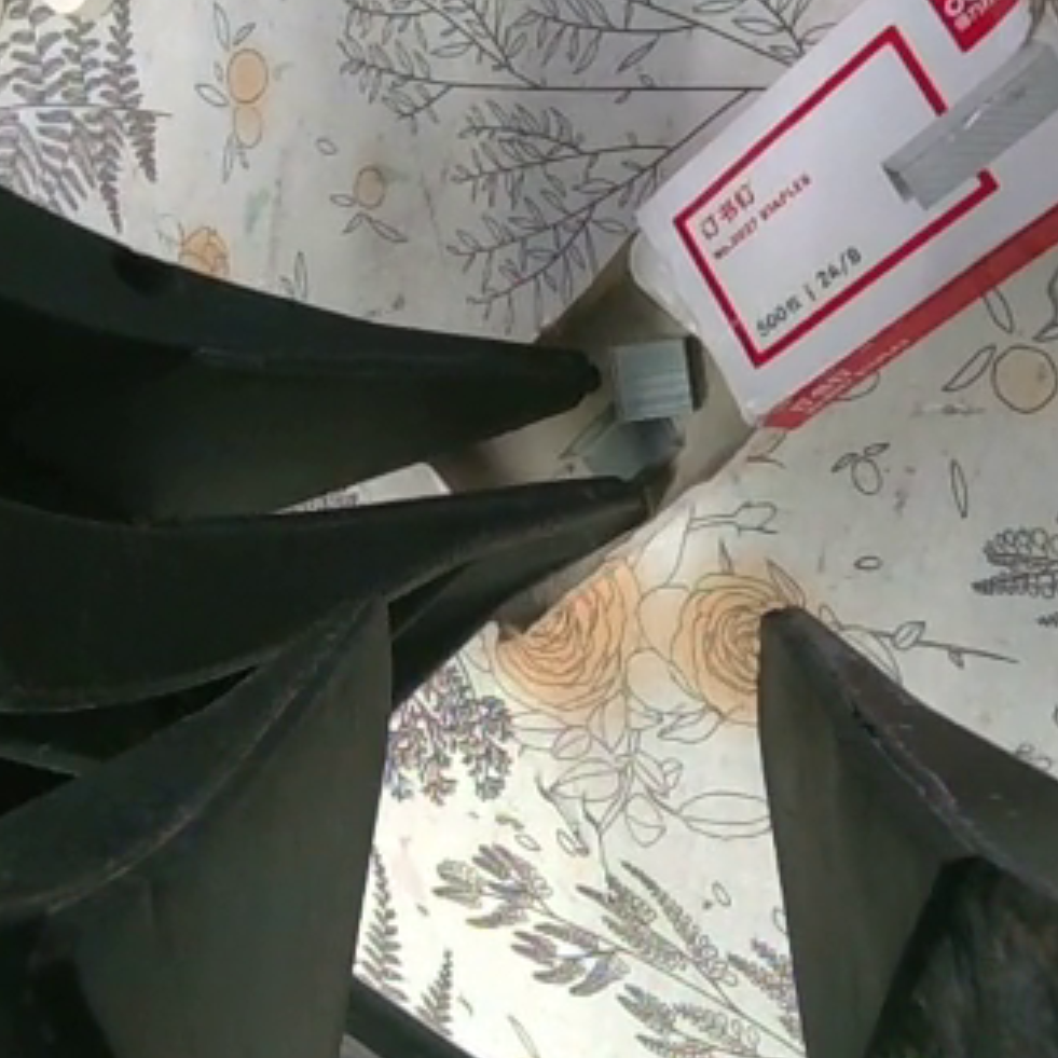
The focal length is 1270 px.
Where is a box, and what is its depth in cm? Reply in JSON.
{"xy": [972, 111], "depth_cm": 15.9}
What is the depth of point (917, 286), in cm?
16.8
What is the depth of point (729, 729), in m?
0.21
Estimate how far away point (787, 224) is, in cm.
17.8
